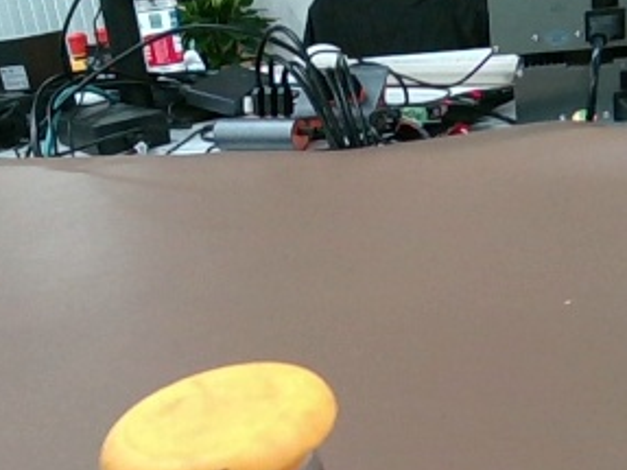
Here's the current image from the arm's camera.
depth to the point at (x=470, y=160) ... 61.7 cm.
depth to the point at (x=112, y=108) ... 103.7 cm.
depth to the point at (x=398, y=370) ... 32.3 cm.
